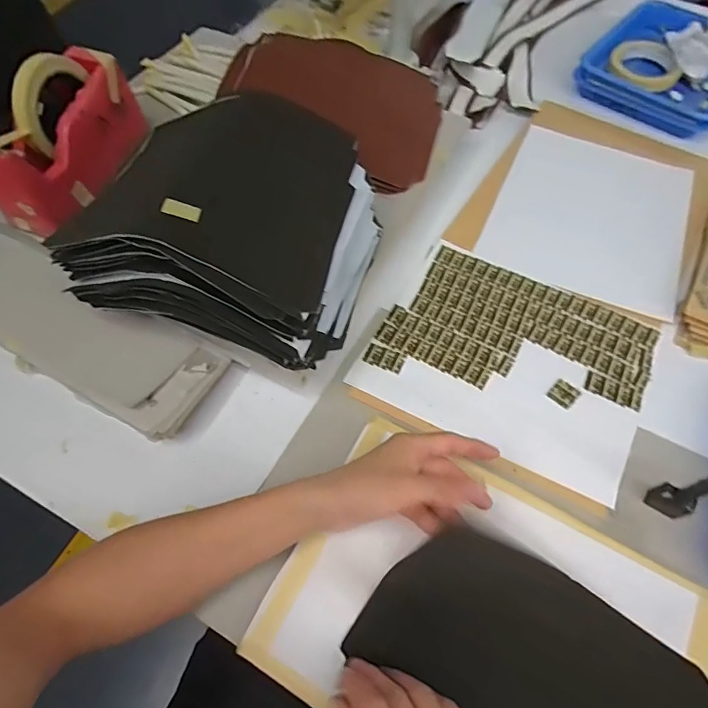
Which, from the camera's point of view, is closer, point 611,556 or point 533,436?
point 611,556

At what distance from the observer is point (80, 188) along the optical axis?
510 mm

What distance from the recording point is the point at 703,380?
0.510 m

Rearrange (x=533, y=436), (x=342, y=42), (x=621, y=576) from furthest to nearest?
(x=342, y=42)
(x=533, y=436)
(x=621, y=576)

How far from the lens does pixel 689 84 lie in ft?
2.441

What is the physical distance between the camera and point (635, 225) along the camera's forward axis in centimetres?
65.2

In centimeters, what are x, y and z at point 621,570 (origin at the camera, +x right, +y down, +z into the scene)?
(23.3, 19.0, 41.9)

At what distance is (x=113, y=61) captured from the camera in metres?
0.518

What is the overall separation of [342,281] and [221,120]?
0.181 metres

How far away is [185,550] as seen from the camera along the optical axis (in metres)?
0.359

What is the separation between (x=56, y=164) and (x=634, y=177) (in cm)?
72.0

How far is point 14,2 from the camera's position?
0.561 m

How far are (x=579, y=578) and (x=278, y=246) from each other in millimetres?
412

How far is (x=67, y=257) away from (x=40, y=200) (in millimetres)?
156

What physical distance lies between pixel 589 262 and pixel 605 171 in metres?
0.150

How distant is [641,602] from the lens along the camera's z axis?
1.332 ft

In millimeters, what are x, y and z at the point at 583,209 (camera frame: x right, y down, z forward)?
(309, -194, 664)

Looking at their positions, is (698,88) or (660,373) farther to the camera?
(698,88)

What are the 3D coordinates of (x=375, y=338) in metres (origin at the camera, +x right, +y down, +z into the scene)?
(0.024, -0.017, 0.536)

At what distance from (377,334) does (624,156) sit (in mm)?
466

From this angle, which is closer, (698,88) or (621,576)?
(621,576)

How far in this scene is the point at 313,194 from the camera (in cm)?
49.5

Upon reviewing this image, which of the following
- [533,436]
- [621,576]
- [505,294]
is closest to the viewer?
[621,576]
